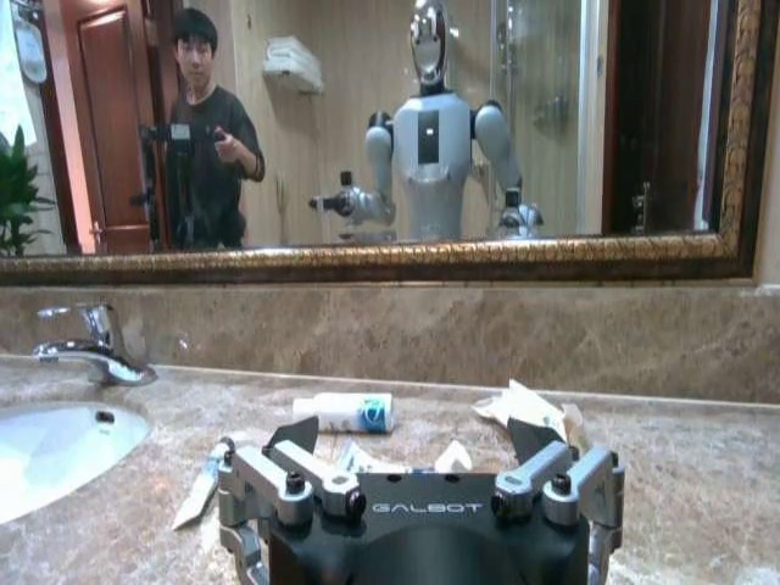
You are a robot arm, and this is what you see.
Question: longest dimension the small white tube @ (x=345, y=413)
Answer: 139 millimetres

